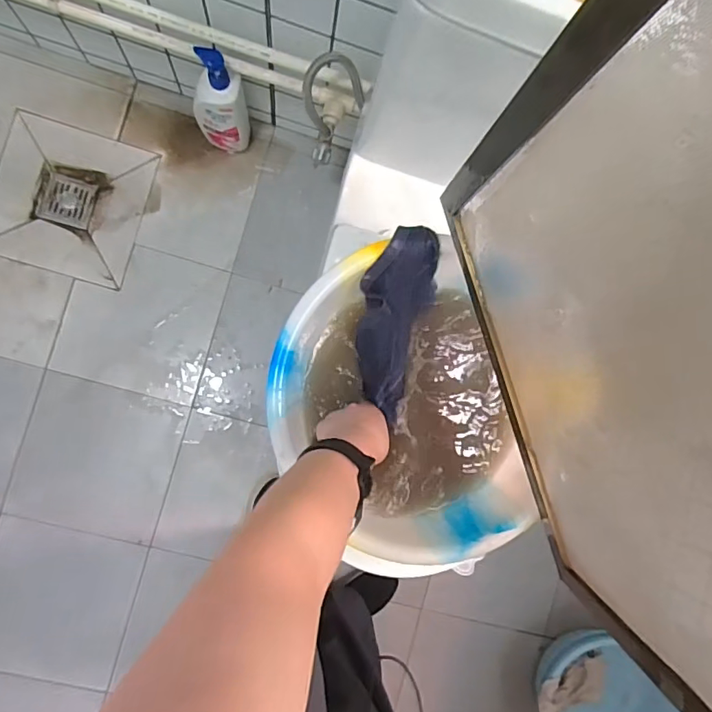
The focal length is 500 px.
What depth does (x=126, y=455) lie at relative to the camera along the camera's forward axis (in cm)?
102.7

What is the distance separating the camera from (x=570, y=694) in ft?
3.533

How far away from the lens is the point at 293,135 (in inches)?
42.83

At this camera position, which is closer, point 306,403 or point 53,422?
point 306,403

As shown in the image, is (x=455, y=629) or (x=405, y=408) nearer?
(x=405, y=408)

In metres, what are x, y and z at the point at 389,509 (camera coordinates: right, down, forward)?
(0.040, 0.184, 0.603)

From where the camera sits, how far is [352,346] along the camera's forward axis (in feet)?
2.067

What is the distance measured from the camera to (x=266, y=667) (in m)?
0.221

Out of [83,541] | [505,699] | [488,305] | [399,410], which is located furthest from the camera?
[505,699]

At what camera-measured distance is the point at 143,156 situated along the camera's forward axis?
1.049m

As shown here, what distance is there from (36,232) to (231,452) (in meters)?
0.592

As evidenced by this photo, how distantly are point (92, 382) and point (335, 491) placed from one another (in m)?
0.835

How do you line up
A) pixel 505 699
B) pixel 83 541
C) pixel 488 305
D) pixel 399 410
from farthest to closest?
pixel 505 699
pixel 83 541
pixel 399 410
pixel 488 305

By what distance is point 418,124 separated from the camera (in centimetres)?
71.1

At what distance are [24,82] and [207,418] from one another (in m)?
0.774

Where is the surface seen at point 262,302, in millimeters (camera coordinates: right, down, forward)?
(-197, -114, 1064)

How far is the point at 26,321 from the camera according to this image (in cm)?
101.3

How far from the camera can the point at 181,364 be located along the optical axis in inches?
41.28

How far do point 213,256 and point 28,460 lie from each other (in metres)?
0.545

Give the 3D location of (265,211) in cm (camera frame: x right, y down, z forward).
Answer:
(-19.7, -31.6, 109.9)

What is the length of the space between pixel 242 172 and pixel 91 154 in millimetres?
304

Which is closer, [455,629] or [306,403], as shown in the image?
[306,403]

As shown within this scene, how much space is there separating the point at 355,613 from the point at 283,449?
0.628 meters
